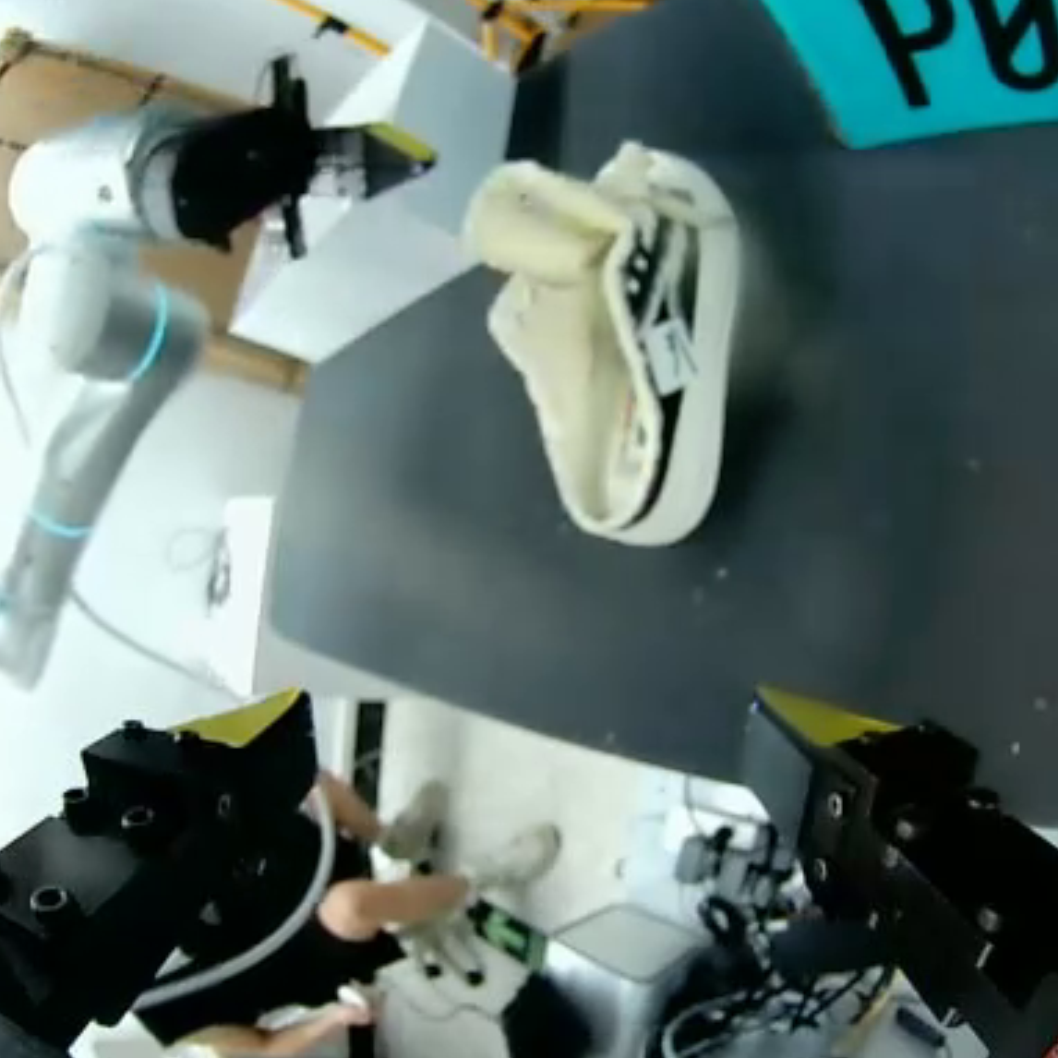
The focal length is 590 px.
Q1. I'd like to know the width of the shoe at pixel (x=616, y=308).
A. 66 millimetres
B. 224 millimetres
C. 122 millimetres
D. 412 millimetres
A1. C. 122 millimetres

